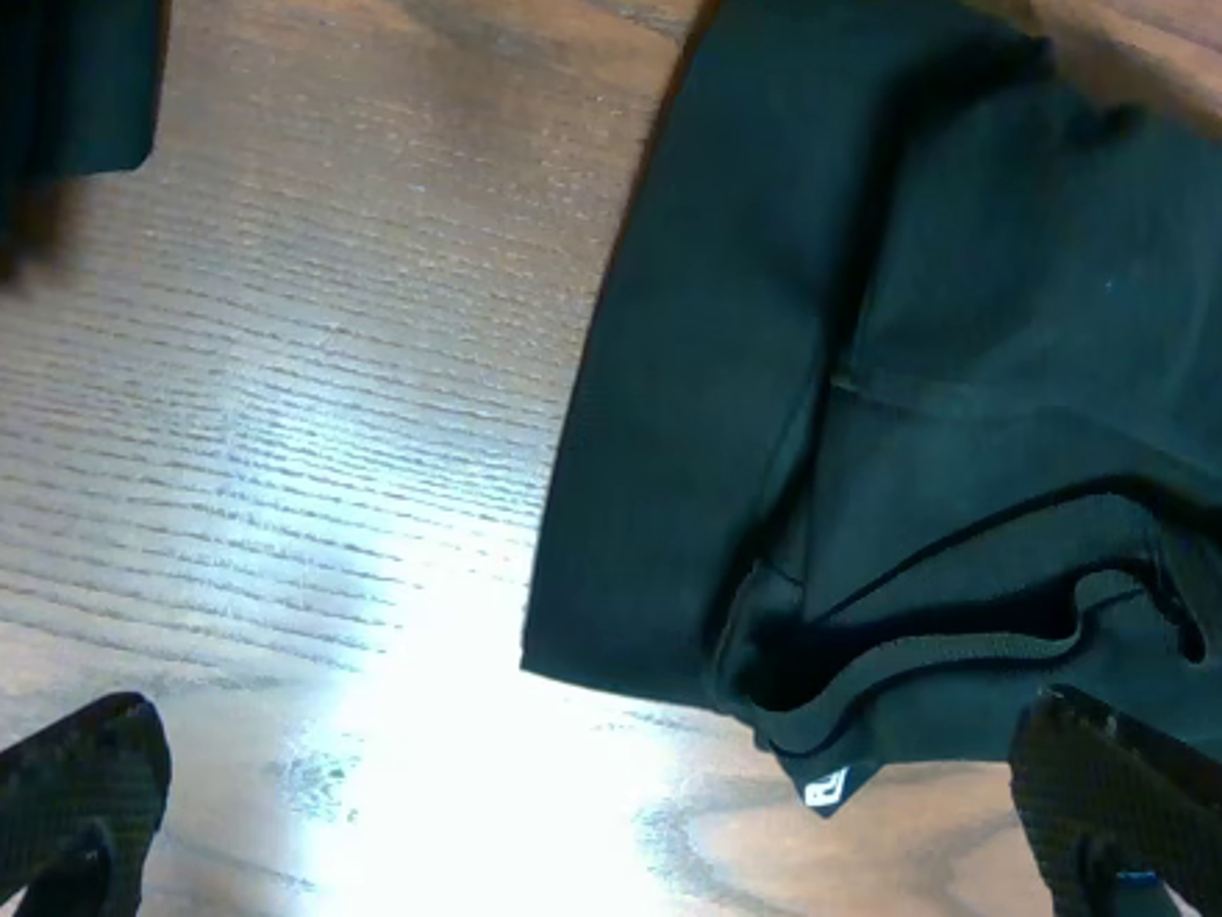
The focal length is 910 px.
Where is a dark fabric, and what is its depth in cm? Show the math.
Pixel: (1020, 432)
Endpoints: (938, 757), (1213, 141)
Size in the image = sqrt((1213 - 938)^2 + (757 - 141)^2) = 675 px
Actual size ≈ 19.0 cm
Distance = focal length * actual size / size in the image = 910 * 19.0 / 675 = 25.6 cm
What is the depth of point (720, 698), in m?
0.274
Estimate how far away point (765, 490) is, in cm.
25.9
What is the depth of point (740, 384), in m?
0.249
